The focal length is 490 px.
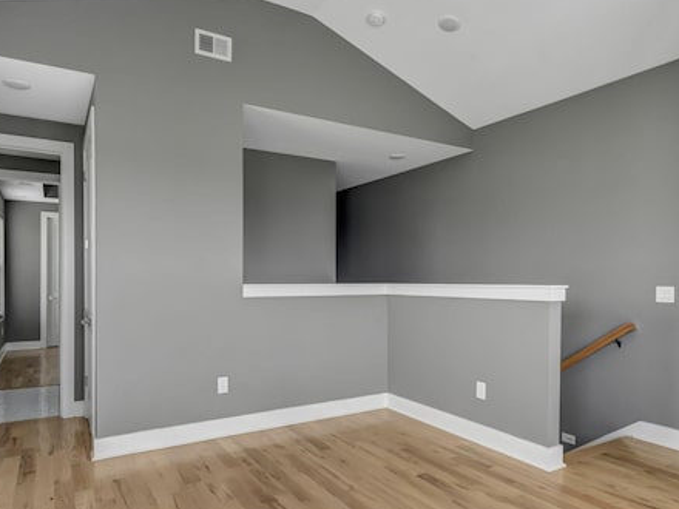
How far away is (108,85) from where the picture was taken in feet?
10.6

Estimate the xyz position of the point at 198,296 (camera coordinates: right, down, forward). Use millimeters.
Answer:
(-1013, 306, 3482)

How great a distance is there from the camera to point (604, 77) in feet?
12.9

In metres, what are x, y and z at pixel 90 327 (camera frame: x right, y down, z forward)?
(-1.82, 0.54, 3.52)

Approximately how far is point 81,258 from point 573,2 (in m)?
4.19

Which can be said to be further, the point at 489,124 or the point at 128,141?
the point at 489,124

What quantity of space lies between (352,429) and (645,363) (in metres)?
2.22

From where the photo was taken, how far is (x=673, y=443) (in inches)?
136

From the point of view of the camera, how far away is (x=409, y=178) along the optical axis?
601cm

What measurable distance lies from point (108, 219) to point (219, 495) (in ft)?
6.15

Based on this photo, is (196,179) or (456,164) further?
(456,164)

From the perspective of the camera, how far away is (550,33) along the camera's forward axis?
143 inches

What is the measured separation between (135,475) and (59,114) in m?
2.89

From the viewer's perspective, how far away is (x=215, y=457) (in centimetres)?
315

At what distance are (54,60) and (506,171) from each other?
377cm

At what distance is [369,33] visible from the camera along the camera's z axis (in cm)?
408

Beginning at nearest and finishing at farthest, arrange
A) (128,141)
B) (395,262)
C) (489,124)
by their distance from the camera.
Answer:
(128,141)
(489,124)
(395,262)

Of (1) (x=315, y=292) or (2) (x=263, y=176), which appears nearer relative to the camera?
(1) (x=315, y=292)

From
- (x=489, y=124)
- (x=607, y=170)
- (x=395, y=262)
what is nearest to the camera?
(x=607, y=170)

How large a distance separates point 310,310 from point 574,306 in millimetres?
2176

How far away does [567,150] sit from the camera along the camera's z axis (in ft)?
14.0

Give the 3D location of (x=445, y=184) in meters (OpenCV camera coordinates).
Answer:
(1.15, -0.76, 5.49)

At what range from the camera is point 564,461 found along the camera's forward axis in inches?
125
